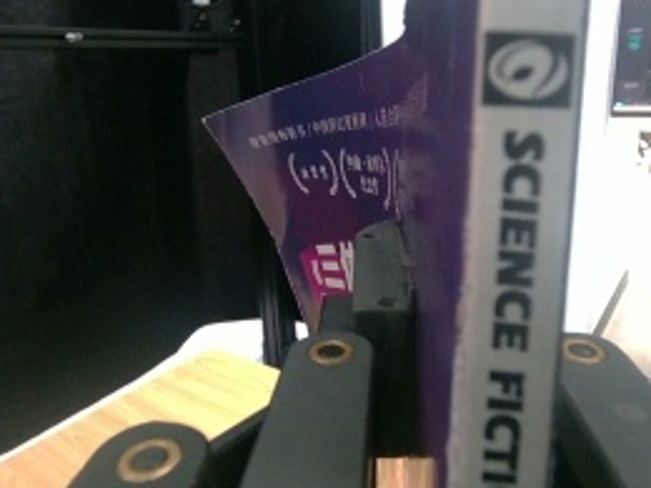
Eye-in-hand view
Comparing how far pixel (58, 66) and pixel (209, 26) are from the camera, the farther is pixel (209, 26).
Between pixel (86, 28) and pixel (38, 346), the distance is 2.4 feet.
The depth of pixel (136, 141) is 4.7 feet.
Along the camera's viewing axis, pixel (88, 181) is 4.4 feet out.
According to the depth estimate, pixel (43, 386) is 4.4 feet from the camera.
